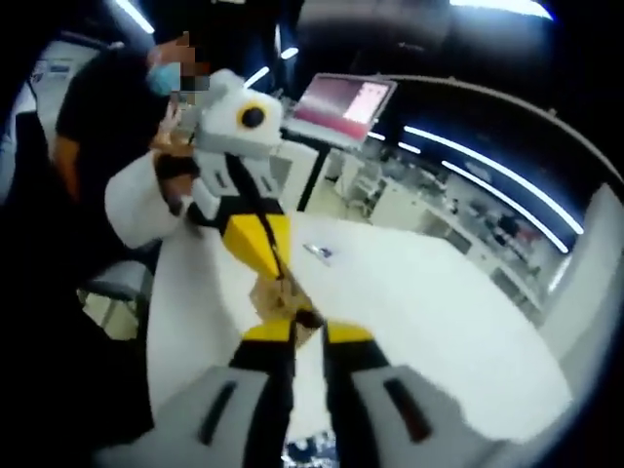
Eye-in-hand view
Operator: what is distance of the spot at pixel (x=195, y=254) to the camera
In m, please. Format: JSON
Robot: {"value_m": 0.223}
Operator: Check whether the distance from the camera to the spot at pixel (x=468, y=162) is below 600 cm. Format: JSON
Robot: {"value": true}
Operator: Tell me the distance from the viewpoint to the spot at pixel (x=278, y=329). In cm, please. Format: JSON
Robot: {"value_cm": 9.8}
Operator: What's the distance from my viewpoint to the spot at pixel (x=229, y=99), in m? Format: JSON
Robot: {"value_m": 0.138}
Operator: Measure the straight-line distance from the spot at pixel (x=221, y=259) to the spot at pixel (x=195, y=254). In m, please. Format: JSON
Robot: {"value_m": 0.035}
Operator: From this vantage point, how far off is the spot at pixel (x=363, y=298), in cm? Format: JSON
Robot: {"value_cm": 27.6}
